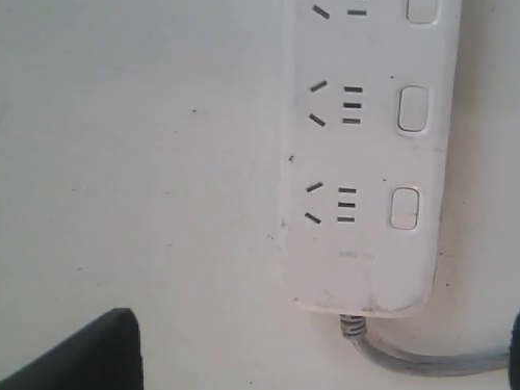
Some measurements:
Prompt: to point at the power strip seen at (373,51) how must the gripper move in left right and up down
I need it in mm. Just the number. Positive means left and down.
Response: [-20, -58]

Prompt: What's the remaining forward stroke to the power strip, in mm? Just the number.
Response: 113

